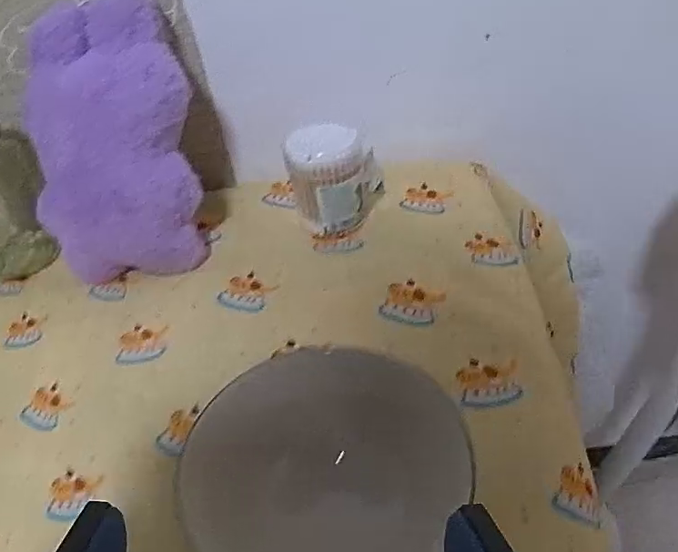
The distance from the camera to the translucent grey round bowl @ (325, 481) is 25.5 cm.
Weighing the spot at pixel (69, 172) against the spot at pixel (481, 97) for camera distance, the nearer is the spot at pixel (69, 172).
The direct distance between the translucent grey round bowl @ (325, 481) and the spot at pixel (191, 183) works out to 23.5 cm.
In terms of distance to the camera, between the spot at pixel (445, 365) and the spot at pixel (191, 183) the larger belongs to the spot at pixel (191, 183).
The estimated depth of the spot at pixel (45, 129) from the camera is 35.8 cm.
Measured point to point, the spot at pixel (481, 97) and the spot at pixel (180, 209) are 26.4 cm apart.
